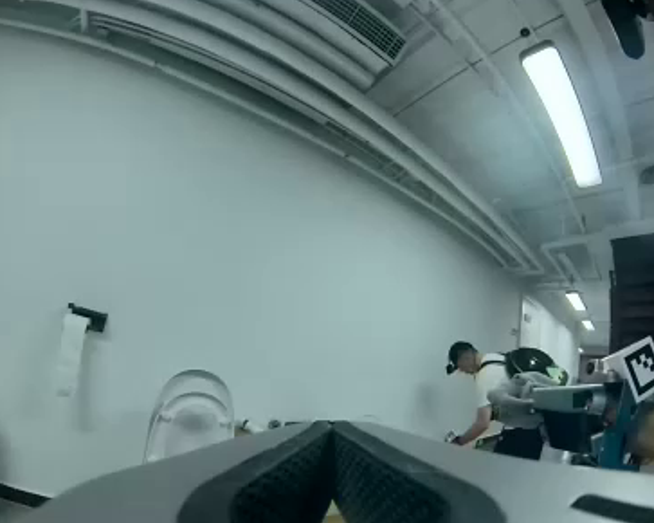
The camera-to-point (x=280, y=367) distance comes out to 1.5 meters.
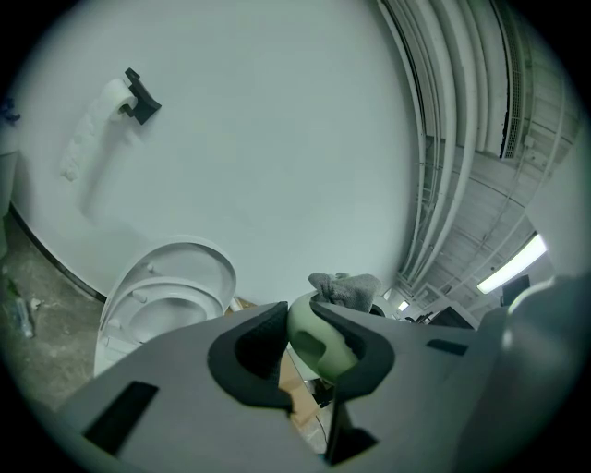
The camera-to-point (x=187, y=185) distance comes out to 0.4 meters.
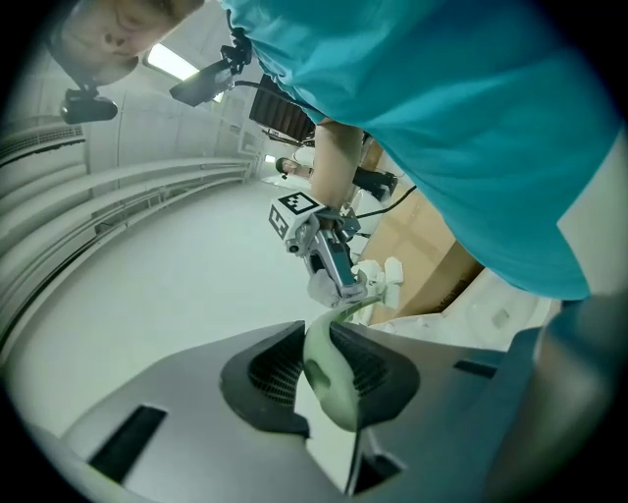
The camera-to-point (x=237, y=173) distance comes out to 2.6 meters.
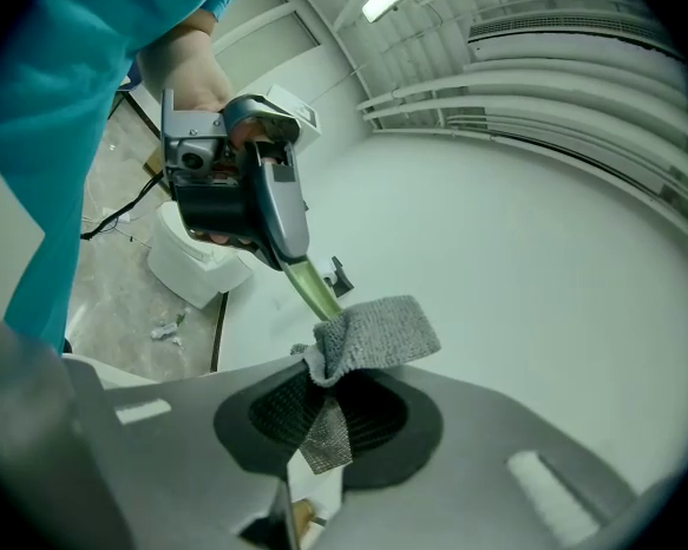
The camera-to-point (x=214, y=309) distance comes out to 1.3 meters.
